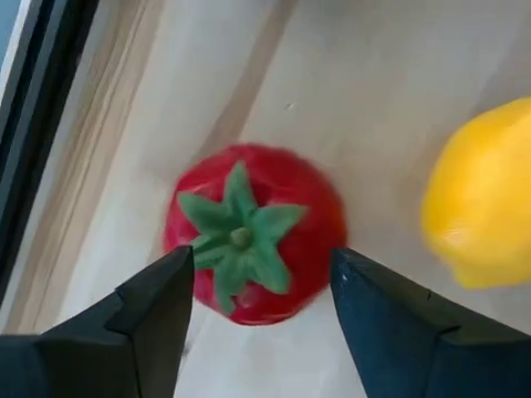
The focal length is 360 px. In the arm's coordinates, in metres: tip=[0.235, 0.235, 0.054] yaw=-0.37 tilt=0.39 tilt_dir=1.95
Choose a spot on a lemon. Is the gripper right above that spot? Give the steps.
Lemon: at (511, 189)
Going straight down, the gripper lands at: (266, 264)
Error right in the picture ≈ 0.072 m
Error up in the picture ≈ 0.022 m
Picture right, in the arm's axes = (cos(yaw), sin(yaw)) = (cos(-0.37), sin(-0.37)) = (0.932, -0.362)
Picture up, in the arm's axes = (-sin(yaw), cos(yaw)) = (0.362, 0.932)
Move = error right × picture right + error up × picture up = 0.072 × (0.932, -0.362) + 0.022 × (0.362, 0.932) = (0.075, -0.006) m
Goal = tip + move = (0.235, 0.235) + (0.075, -0.006) = (0.310, 0.229) m
Distance to move = √(0.075² + (-0.006)²) = 0.075 m
Lined up (within 0.02 m)? 0.075 ≥ 0.02, so no
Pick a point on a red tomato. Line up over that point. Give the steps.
Red tomato: at (253, 234)
Going straight down, the gripper lands at: (266, 264)
Error right in the picture ≈ -0.003 m
Error up in the picture ≈ 0.008 m
Picture right, in the arm's axes = (cos(yaw), sin(yaw)) = (cos(-0.37), sin(-0.37)) = (0.932, -0.362)
Picture up, in the arm's axes = (-sin(yaw), cos(yaw)) = (0.362, 0.932)
Move = error right × picture right + error up × picture up = -0.003 × (0.932, -0.362) + 0.008 × (0.362, 0.932) = (0.000, 0.009) m
Goal = tip + move = (0.235, 0.235) + (0.000, 0.009) = (0.235, 0.244) m
Distance to move = √(0.000² + 0.009²) = 0.009 m
Lined up already (within 0.02 m)? 0.009 < 0.02, so yes
